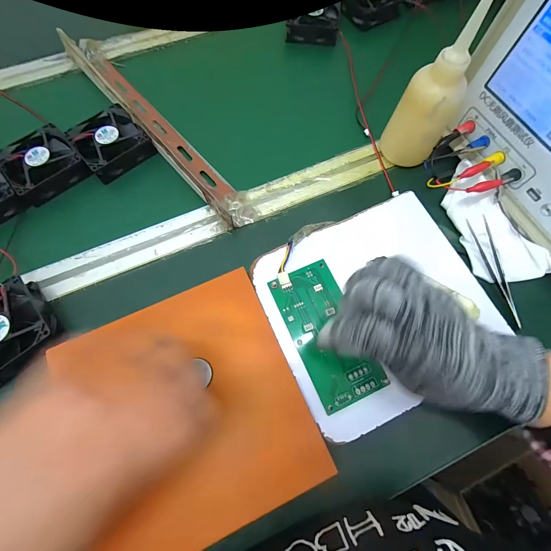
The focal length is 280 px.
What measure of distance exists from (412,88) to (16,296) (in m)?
0.46

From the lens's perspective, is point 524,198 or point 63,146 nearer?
point 524,198

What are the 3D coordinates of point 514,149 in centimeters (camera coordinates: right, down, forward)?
(24.9, -13.1, 29.7)

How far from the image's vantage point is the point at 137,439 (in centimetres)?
15.3

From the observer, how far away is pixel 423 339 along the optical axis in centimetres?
16.8

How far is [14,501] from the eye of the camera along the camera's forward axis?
0.12m

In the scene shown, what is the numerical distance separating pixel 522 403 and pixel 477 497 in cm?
83.8

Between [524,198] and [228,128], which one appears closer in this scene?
[524,198]

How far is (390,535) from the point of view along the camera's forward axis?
0.619ft

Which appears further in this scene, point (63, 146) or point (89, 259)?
point (63, 146)

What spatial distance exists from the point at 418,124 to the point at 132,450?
382 mm

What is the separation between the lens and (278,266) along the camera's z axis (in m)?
0.30

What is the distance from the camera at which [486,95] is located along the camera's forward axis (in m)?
0.30

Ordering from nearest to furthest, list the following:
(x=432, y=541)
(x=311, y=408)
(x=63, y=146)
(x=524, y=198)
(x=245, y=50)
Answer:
(x=432, y=541)
(x=311, y=408)
(x=524, y=198)
(x=63, y=146)
(x=245, y=50)

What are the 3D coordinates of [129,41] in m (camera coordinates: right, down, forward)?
(-0.227, -0.363, 0.441)

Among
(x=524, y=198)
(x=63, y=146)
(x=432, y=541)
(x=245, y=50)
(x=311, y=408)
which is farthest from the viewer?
(x=245, y=50)

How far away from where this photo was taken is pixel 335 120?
1.757 ft

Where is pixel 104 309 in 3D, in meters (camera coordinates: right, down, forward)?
(-0.184, 0.036, 0.307)

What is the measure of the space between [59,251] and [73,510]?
30.2 cm

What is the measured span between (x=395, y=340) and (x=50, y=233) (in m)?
0.40

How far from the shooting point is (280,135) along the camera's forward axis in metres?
0.55

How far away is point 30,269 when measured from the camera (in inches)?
12.59

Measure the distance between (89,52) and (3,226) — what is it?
11.45 inches
